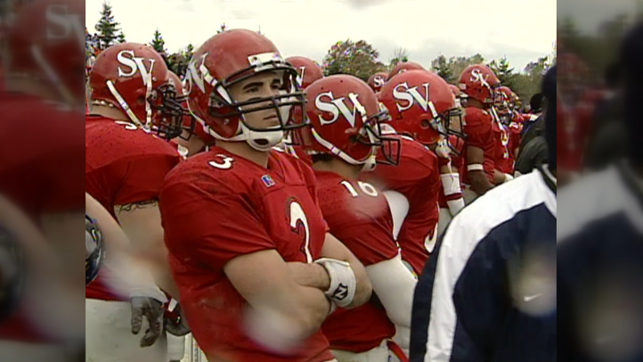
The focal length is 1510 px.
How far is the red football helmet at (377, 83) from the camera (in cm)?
1603.1
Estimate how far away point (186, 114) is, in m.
8.523
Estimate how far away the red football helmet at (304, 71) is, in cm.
1146.1
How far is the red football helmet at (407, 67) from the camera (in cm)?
1565.6
